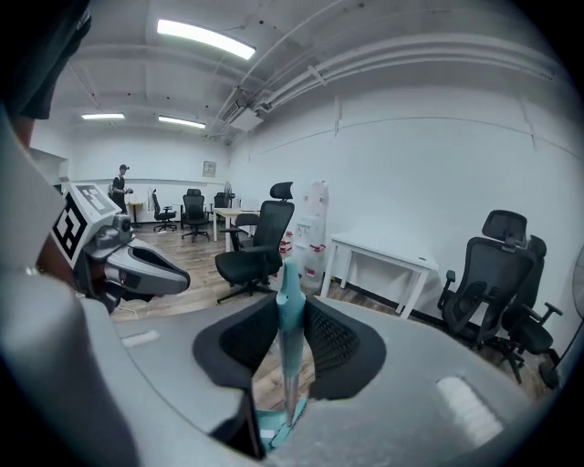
[INFO] the spot at <399, 197> distance from lens: 4 feet
[INFO] proximity winner the spot at <185, 156> vs the spot at <204, 264>: The spot at <204, 264>
[INFO] farther object (the spot at <337, 227> | the spot at <235, 211>): The spot at <235, 211>
[INFO] est. distance the spot at <399, 197> to the spot at <401, 281>: 3 feet
